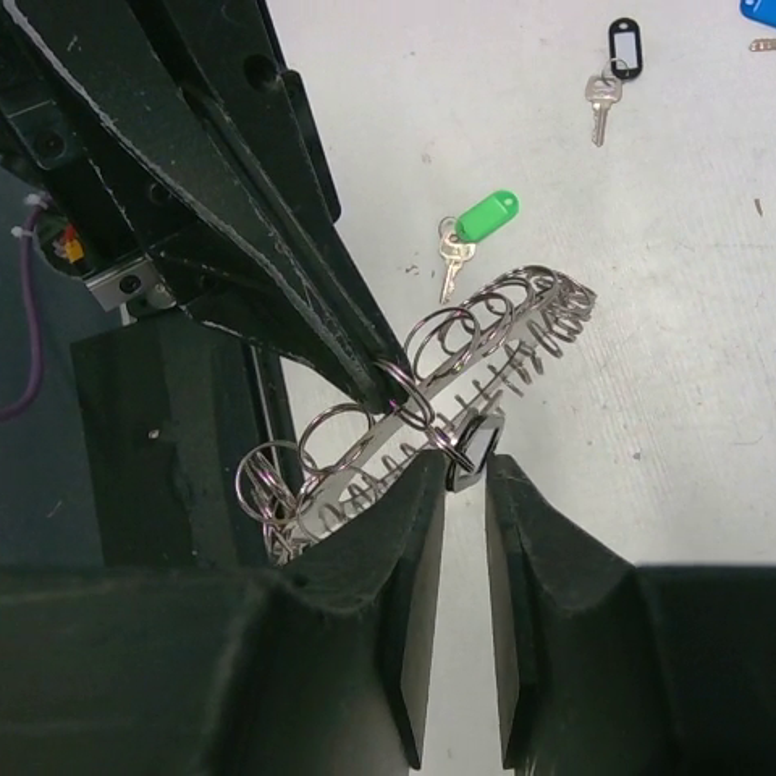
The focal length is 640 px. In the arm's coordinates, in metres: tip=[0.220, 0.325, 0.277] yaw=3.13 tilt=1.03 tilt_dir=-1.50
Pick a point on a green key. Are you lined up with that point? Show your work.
Green key: at (500, 209)
Spot straight below the gripper: (479, 469)
Offset right in the picture: about -0.017 m, ignoring height (the point only appears right of the landing spot because of the viewpoint)
Offset up in the picture: about 0.186 m
Picture right, in the arm's axes = (cos(yaw), sin(yaw)) = (cos(3.13), sin(3.13)) = (-1.000, 0.012)
Picture up, in the arm's axes = (-sin(yaw), cos(yaw)) = (-0.012, -1.000)
Move = offset right * picture right + offset up * picture up = -0.017 * (-1.000, 0.012) + 0.186 * (-0.012, -1.000) = (0.015, -0.186) m
Target = tip + move = (0.220, 0.325) + (0.015, -0.186) = (0.235, 0.139) m
Length of the move = sqrt(0.015^2 + (-0.186)^2) = 0.187 m
Lined up (within 0.02 m)? 0.187 >= 0.02, so no
